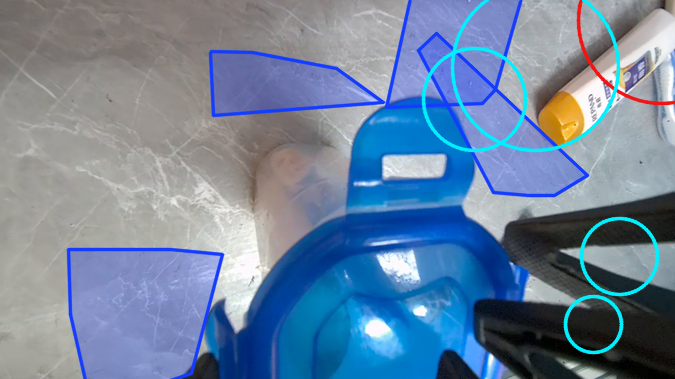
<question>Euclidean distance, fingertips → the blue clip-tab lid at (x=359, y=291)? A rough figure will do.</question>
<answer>I'd put it at 3 cm.</answer>
